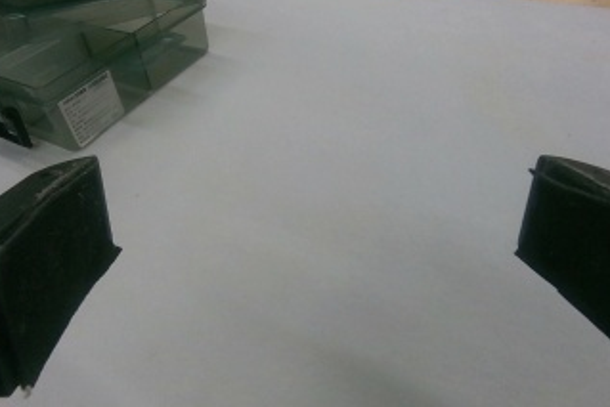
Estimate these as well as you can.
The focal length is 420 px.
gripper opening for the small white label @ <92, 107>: 3.2 centimetres
